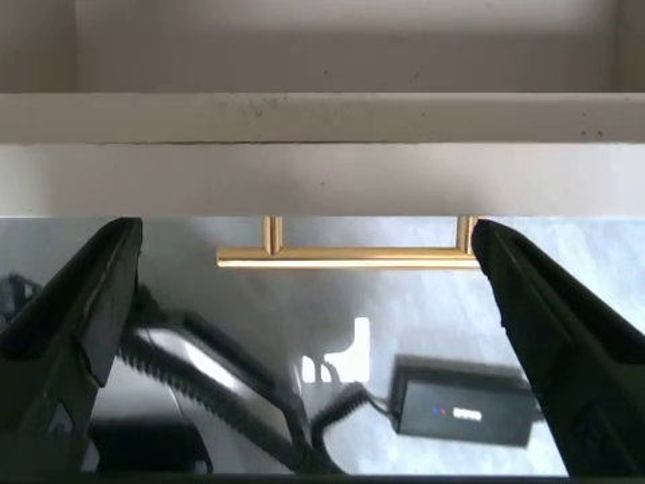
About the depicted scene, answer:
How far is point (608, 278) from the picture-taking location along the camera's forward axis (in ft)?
2.355

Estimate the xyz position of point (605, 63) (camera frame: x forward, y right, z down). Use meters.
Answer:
(0.275, 0.165, -0.105)

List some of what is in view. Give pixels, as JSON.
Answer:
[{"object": "handle", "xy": [367, 256]}]

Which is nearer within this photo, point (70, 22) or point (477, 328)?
point (70, 22)

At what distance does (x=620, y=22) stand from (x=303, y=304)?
51.4 centimetres

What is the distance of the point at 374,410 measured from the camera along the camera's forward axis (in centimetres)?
72.7

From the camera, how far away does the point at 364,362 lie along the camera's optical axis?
71.3 cm

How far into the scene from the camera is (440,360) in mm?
721

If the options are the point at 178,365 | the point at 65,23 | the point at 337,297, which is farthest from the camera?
the point at 337,297

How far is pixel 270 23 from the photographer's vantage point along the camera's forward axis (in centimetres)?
24.2

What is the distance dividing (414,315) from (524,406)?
0.224 meters

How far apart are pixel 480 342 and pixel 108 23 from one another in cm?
67.4

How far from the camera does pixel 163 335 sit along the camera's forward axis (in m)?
0.420

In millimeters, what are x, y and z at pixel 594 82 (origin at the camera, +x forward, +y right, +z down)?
(275, 159, -94)

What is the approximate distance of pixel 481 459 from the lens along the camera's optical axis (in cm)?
75.3

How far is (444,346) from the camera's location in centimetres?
71.6

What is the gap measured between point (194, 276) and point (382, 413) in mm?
378

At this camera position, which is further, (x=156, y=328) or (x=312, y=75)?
(x=156, y=328)
